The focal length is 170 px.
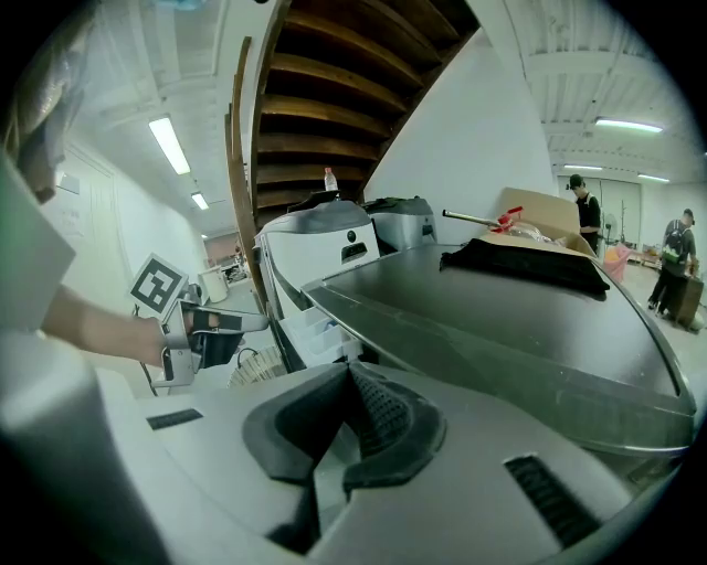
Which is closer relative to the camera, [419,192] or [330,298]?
[330,298]

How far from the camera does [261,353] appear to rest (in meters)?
0.852

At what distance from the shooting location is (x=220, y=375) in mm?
1149

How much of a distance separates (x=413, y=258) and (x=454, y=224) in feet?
3.779

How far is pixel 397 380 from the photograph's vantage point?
0.081 m

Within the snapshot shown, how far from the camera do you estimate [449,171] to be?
1113 mm

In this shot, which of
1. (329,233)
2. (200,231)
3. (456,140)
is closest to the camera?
(329,233)

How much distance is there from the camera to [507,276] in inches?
9.31

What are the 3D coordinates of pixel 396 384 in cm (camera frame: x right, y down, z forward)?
(2.2, 5.3, 7.6)

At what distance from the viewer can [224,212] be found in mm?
3502

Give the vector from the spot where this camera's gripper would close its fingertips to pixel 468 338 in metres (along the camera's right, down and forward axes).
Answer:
(0.114, 0.001, 0.027)

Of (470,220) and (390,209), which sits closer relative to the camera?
(470,220)

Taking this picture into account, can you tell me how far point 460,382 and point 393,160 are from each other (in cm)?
183.1

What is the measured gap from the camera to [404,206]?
105.2cm

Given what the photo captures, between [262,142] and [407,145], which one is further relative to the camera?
[407,145]

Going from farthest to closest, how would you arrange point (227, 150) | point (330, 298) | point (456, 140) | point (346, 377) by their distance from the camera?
point (227, 150) → point (456, 140) → point (330, 298) → point (346, 377)

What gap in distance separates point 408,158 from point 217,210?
447.4cm

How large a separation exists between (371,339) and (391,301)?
0.085 m

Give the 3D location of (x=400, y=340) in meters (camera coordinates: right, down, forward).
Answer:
(0.045, 0.058, 0.153)

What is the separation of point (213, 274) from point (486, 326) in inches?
176.86

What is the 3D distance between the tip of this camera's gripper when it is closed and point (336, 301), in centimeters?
15.9

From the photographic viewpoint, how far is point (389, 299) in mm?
241

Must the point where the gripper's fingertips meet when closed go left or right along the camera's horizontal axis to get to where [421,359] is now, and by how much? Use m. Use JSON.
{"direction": "right", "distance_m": 0.063}

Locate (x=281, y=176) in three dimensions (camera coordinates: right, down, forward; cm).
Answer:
(-60.1, -87.4, 119.7)

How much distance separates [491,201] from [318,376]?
1.539 meters

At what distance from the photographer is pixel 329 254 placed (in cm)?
65.9

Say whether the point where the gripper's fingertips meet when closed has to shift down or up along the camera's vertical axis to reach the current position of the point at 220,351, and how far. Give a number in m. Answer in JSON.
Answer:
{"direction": "down", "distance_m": 0.052}
